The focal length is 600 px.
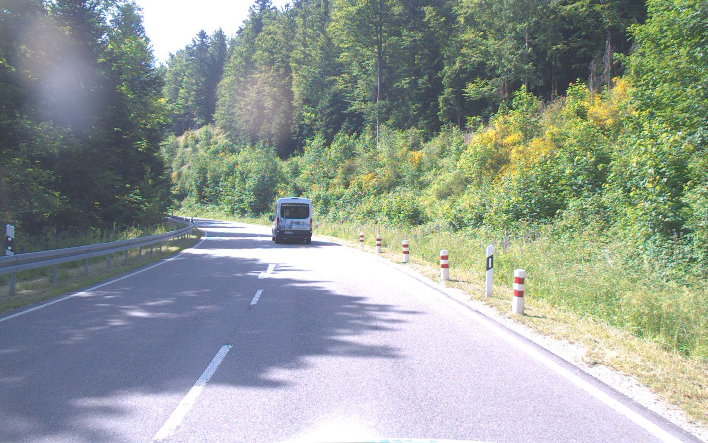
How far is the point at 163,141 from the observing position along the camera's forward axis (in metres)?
52.6

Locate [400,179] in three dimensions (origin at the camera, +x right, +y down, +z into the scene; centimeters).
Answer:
(370, -338, 5455)

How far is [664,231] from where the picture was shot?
1153cm

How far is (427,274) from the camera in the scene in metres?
16.0

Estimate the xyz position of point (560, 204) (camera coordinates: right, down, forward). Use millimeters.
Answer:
(6893, -435, 20429)

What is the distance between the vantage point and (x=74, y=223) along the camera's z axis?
3204 cm

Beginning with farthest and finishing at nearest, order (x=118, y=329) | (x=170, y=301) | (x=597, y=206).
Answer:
(x=597, y=206)
(x=170, y=301)
(x=118, y=329)

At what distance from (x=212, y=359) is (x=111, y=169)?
1341 inches

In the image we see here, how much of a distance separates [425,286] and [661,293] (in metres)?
5.62

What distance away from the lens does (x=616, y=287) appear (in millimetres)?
10179

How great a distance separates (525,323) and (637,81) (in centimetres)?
1681

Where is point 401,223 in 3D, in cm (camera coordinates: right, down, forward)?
(244, 33, 3515)

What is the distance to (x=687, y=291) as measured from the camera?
813cm

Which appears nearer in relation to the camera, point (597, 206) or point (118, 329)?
point (118, 329)

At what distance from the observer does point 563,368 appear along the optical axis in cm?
628

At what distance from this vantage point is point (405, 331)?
26.9 ft

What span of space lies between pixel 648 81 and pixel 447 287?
12528mm

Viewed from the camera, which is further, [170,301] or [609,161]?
[609,161]

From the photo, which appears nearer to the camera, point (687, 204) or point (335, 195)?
point (687, 204)

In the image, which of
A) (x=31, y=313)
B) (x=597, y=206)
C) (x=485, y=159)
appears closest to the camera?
(x=31, y=313)

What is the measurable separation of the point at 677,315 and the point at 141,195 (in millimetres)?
41758

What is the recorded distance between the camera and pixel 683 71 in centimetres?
1962

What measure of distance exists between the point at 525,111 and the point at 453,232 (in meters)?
30.5
